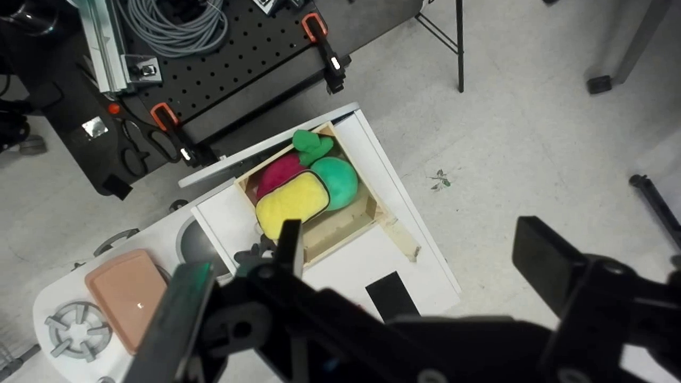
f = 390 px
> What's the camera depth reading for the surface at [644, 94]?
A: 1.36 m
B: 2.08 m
A
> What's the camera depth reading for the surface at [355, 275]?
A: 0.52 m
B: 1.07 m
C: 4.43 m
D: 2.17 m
A
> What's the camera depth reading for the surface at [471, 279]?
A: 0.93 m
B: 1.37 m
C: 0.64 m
B
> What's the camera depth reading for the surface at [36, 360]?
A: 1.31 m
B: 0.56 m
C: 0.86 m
A
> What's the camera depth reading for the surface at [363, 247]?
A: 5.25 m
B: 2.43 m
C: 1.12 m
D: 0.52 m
D
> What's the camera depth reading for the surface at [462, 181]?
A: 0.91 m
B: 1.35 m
B
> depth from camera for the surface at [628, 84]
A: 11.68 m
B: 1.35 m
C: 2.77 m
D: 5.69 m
B
